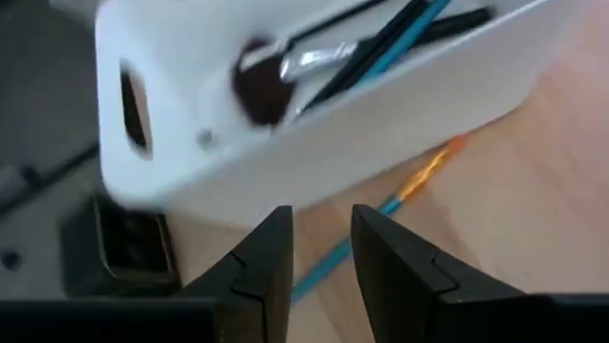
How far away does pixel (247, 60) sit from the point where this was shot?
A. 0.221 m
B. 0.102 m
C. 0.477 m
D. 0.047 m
A
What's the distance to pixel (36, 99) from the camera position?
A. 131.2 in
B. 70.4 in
B
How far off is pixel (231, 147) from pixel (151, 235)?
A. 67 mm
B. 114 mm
A
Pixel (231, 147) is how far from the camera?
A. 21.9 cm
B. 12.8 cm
A
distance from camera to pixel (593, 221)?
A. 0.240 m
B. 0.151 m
B
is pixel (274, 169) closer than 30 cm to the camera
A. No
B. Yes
B
